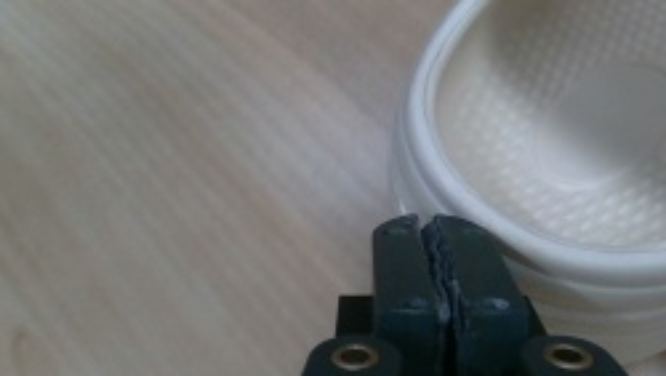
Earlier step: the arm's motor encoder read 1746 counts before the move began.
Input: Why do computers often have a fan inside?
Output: The fan moves air over hot parts such as the processor so they don't overheat.
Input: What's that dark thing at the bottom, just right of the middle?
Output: It's a black two-fingered gripper with its jaws closed or nearly closed.
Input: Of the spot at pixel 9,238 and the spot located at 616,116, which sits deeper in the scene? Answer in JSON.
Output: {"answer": "spot at pixel 9,238"}
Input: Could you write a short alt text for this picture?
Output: A black gripper next to a whitish object with a rounded rim and bumpy interior, on a light wood-grain surface.
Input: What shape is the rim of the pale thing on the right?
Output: Rounded and curved
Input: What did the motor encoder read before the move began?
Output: 1746 counts
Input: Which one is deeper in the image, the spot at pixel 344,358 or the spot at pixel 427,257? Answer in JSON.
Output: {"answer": "spot at pixel 427,257"}
